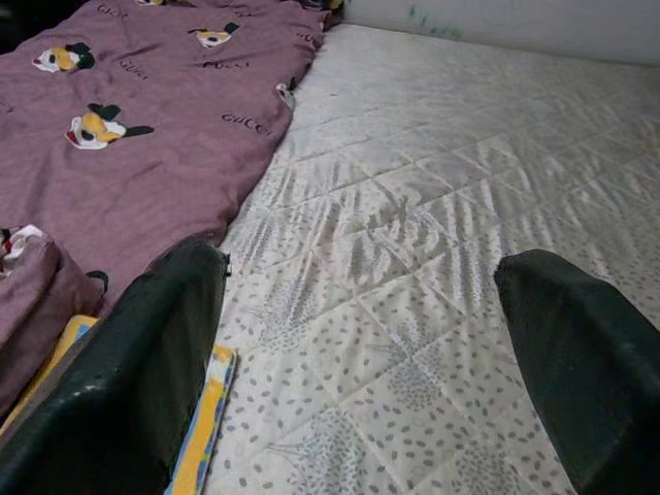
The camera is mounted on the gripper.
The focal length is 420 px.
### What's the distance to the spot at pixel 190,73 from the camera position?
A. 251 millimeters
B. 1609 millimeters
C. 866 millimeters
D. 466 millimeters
C

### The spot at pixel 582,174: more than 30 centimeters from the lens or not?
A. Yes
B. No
A

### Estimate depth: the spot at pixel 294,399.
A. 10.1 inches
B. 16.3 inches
B

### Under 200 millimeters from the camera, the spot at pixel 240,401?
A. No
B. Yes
A

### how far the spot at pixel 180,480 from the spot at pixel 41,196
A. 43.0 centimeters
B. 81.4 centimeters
A

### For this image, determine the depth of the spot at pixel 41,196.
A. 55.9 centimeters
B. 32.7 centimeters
A

